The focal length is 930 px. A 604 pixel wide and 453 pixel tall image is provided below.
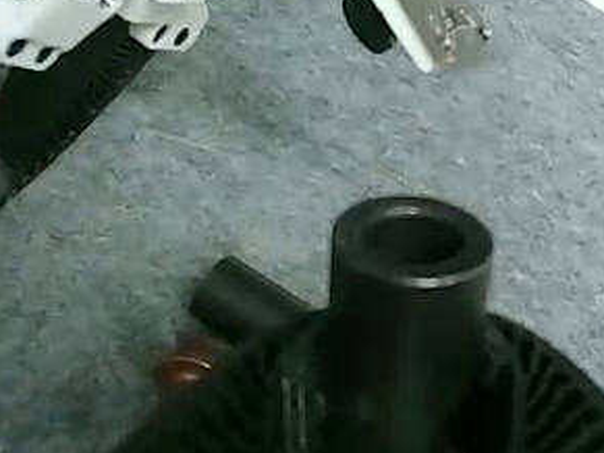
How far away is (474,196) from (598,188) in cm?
5.8

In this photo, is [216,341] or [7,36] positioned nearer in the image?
[7,36]

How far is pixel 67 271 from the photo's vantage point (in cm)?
23.8

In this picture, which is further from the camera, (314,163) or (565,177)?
(565,177)

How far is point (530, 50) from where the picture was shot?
0.391m

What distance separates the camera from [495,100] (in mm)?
354

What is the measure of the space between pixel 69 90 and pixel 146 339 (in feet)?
0.198

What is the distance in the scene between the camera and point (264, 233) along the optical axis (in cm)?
26.7

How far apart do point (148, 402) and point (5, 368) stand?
30mm

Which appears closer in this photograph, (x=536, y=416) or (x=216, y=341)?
(x=536, y=416)

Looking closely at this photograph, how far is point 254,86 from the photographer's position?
1.027 ft

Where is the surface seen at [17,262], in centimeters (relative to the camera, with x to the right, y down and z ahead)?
(-6.6, 0.8, 23.6)

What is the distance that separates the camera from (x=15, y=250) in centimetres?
23.8

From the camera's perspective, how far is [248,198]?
0.899 ft

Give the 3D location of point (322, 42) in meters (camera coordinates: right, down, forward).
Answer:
(0.007, -0.068, 0.345)

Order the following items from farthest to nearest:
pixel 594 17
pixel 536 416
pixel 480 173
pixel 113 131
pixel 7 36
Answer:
pixel 594 17
pixel 480 173
pixel 113 131
pixel 7 36
pixel 536 416

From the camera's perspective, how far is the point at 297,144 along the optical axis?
299 mm

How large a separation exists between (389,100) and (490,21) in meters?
0.094

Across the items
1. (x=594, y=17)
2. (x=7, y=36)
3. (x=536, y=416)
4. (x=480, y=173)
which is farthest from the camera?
(x=594, y=17)

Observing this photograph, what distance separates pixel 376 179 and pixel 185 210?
2.58 inches

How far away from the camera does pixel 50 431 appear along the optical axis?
0.209 meters

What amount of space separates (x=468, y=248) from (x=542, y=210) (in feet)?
0.690

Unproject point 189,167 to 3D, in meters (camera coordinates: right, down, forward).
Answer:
(-0.032, -0.017, 0.276)
